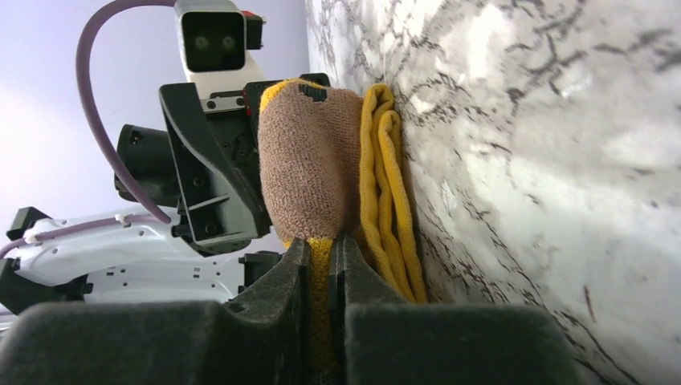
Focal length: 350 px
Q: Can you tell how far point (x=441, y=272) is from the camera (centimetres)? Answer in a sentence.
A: The estimated depth of point (x=441, y=272) from the camera is 12.0 centimetres.
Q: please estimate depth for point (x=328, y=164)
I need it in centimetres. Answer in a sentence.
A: In this image, the depth of point (x=328, y=164) is roughly 13.9 centimetres.
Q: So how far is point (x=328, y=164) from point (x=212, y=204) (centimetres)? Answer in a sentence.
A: Point (x=328, y=164) and point (x=212, y=204) sit about 10.2 centimetres from each other.
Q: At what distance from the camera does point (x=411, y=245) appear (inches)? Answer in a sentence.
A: Relative to the camera, point (x=411, y=245) sits at a depth of 5.3 inches.
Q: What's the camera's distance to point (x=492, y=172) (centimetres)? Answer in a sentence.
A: The distance between the lens and point (x=492, y=172) is 8.3 centimetres.
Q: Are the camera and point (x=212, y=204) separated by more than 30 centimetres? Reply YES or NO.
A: NO
